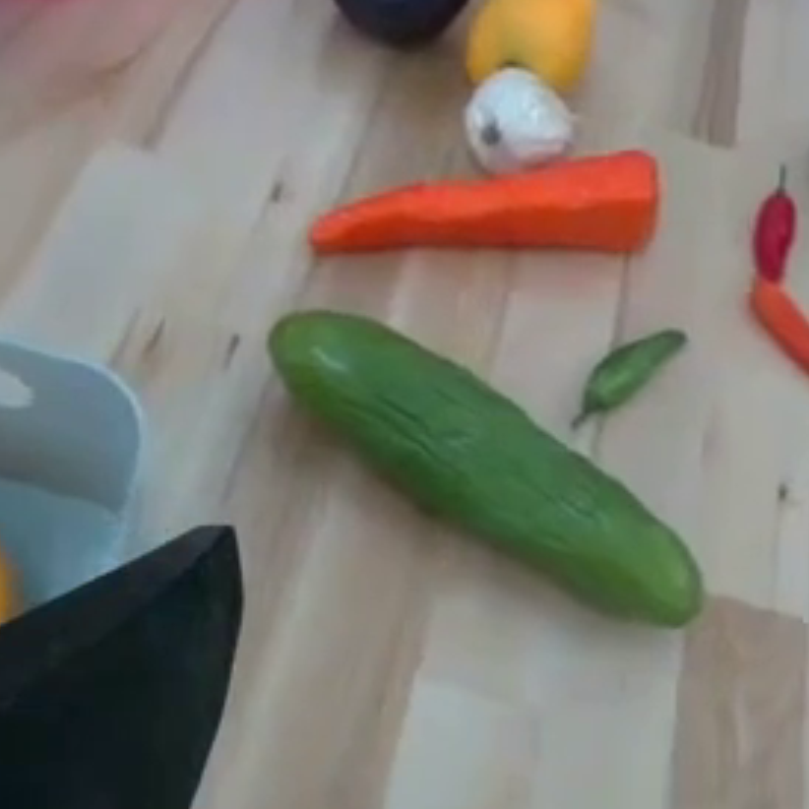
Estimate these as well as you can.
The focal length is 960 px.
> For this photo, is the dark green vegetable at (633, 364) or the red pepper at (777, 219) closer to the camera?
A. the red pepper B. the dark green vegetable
B
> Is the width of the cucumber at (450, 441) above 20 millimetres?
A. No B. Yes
B
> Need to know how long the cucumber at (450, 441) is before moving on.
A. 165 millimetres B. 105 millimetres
A
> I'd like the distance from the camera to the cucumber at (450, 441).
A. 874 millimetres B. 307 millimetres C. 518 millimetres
B
